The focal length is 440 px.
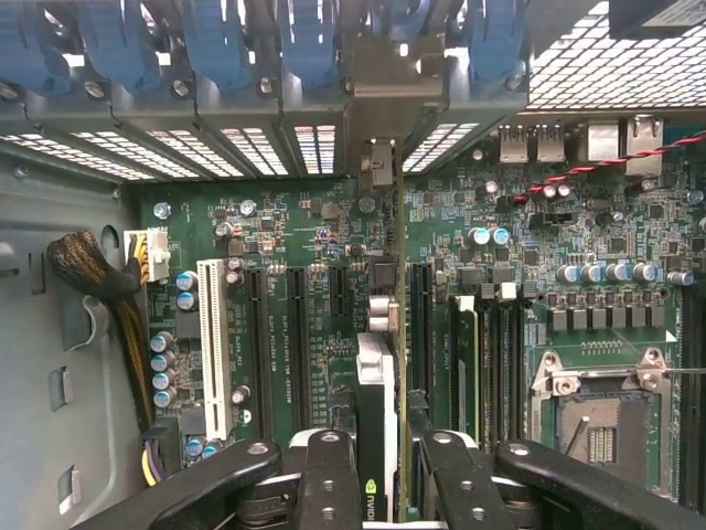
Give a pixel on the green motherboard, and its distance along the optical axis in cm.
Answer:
(309,276), 21.7 cm

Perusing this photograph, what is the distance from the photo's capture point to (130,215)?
0.212 metres

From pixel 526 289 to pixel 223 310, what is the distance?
0.144 metres

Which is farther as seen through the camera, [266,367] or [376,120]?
[266,367]

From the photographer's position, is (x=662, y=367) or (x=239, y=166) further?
(x=662, y=367)

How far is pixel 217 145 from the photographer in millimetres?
136

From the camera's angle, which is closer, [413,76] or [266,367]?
[413,76]

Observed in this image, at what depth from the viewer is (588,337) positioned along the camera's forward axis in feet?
0.737

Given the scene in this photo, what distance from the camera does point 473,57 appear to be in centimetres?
9.7

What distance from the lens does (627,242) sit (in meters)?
0.223

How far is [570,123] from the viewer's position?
0.641 feet

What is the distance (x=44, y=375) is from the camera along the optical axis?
14.9 cm

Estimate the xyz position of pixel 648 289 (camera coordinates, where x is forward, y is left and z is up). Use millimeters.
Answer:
(224, -154, -10)

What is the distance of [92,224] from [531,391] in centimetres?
22.2

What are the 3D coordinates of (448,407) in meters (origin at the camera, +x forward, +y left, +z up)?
(0.222, -0.049, -0.070)

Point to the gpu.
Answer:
[375,381]

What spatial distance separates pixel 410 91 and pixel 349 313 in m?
0.131

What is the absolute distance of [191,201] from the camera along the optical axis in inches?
8.36

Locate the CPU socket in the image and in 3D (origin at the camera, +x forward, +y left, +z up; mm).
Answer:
(602, 426), at (226, -132, -82)

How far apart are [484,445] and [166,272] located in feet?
0.597
